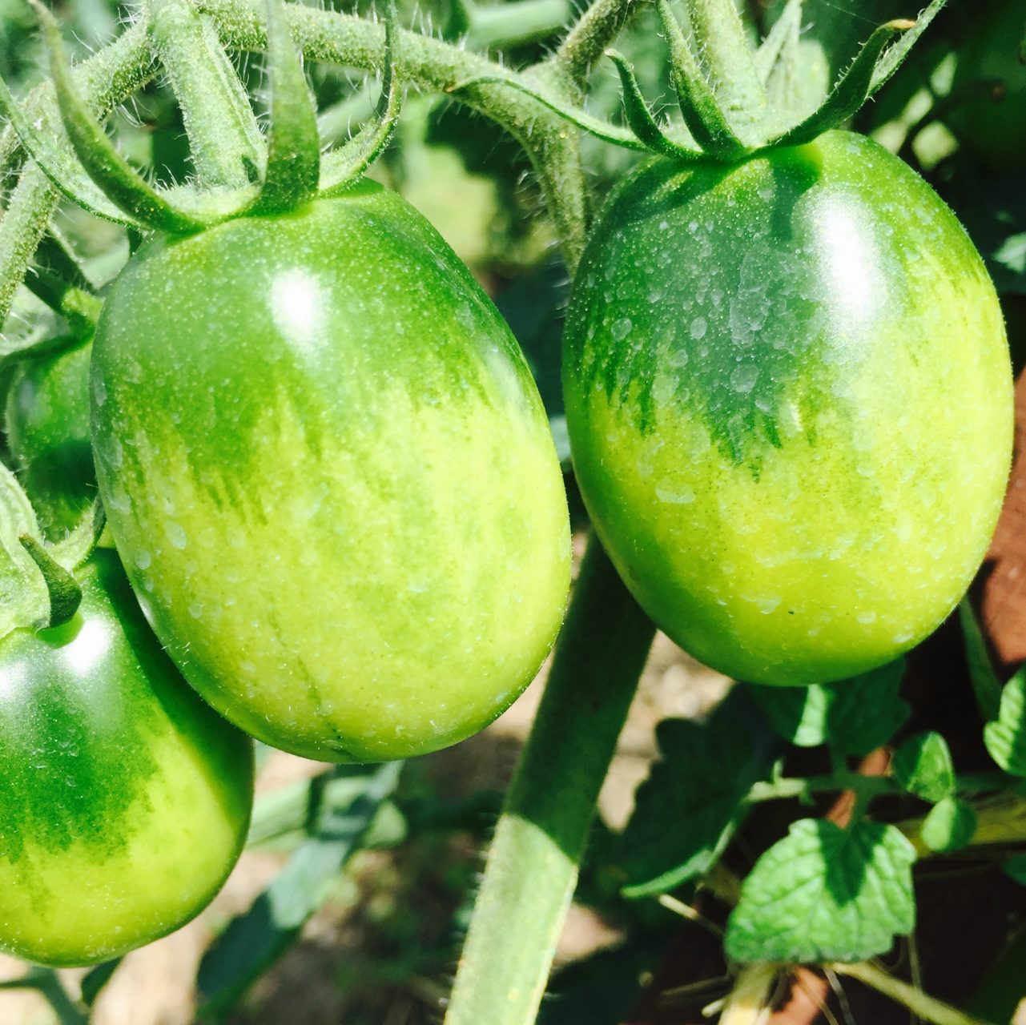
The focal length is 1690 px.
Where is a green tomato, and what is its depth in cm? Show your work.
Position in the image: (331, 478)
Opposite edges: (232, 223), (437, 745)
Size in pixels = sqrt((437 - 232)**2 + (745 - 223)**2) = 561 px
Physical size ~ 4.7 cm
Depth = focal length * physical size / size in pixels = 1690 * 4.7 / 561 = 14.2 cm
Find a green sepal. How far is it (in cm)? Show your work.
Position in the image: (563, 111)
Opposite edges: (456, 82), (699, 154)
Size in pixels = sqrt((699 - 456)**2 + (154 - 82)**2) = 253 px
Physical size ~ 2.3 cm
Depth = focal length * physical size / size in pixels = 1690 * 2.3 / 253 = 15.4 cm
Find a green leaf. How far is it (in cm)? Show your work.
Position in the image: (294, 892)
Opposite edges: (205, 1009), (394, 762)
Size in pixels = sqrt((394 - 205)**2 + (1009 - 762)**2) = 311 px
Physical size ~ 4.5 cm
Depth = focal length * physical size / size in pixels = 1690 * 4.5 / 311 = 24.5 cm
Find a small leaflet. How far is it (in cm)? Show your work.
Position in the image: (694, 796)
Opposite edges: (632, 894), (751, 704)
Size in pixels = sqrt((751 - 632)**2 + (894 - 704)**2) = 224 px
Physical size ~ 2.7 cm
Depth = focal length * physical size / size in pixels = 1690 * 2.7 / 224 = 20.4 cm
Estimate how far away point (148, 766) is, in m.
0.159
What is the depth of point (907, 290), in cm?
14.9
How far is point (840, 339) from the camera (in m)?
0.147
